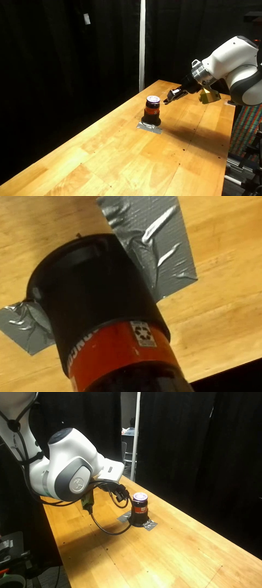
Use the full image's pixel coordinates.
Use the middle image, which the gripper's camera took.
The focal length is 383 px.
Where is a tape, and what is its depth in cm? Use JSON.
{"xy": [156, 233], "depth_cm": 28.0}
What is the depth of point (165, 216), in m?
0.270
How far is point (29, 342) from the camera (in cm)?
34.1
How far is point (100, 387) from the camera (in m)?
0.224
